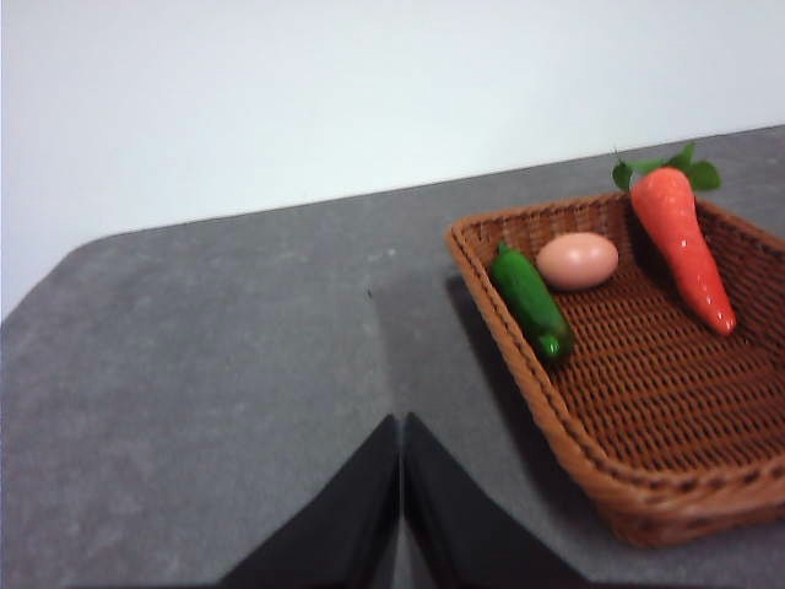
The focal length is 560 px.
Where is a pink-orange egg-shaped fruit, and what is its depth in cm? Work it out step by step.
Location: (577, 260)
Opposite edges: (536, 264), (617, 258)
Size in the image = √((617 - 536)² + (264 - 258)²) = 81 px
Actual size ≈ 5.8 cm
Distance = focal length · actual size / size in the image = 560 · 5.8 / 81 = 40.1 cm
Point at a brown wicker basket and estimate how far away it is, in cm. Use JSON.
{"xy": [660, 416], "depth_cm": 30.4}
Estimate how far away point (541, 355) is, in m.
0.294
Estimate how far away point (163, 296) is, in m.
0.540
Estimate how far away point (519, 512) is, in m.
0.272
